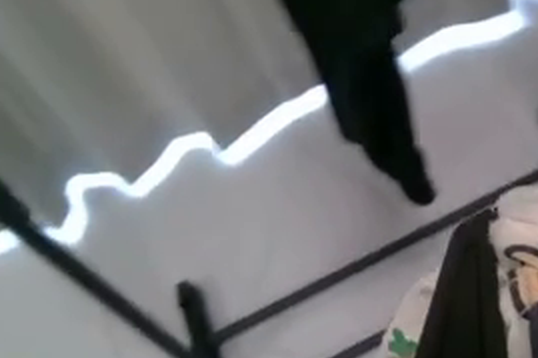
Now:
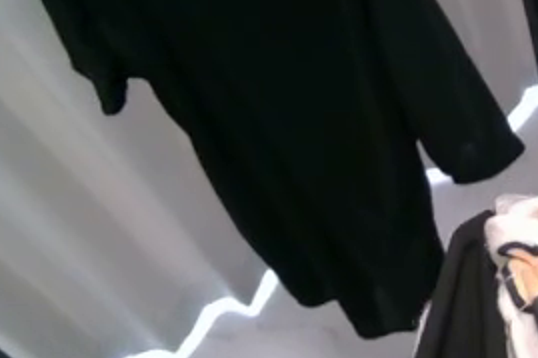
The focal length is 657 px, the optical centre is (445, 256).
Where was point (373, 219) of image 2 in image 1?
out of view
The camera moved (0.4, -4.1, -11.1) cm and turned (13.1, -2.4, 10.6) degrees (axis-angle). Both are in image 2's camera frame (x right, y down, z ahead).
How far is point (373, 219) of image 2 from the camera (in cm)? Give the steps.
Same point in image 1: out of view, so can't triangulate
Depth ≈ 70.3 cm
